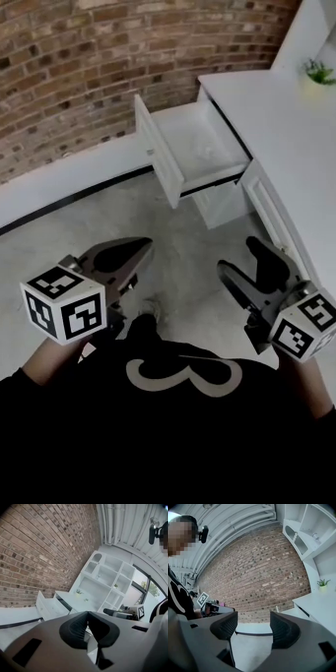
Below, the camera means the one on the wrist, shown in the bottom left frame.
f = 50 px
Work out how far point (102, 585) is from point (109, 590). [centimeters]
21.9 centimeters
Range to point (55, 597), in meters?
0.774 meters
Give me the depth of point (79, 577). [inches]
43.5 inches
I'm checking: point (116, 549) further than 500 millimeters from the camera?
yes
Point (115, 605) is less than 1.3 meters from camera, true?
yes
